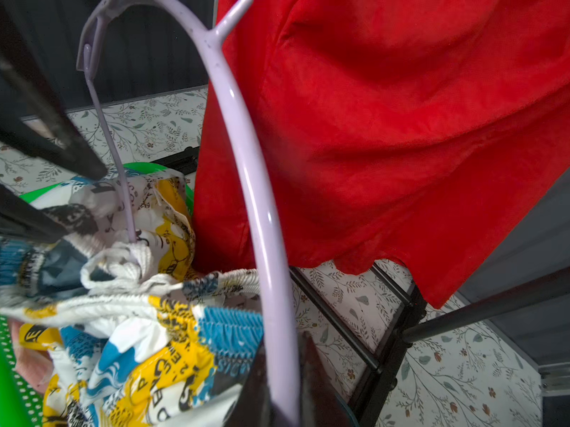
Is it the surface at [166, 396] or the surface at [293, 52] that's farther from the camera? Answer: The surface at [293, 52].
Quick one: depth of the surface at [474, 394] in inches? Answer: 17.8 in.
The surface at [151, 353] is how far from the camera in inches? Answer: 4.6 in.
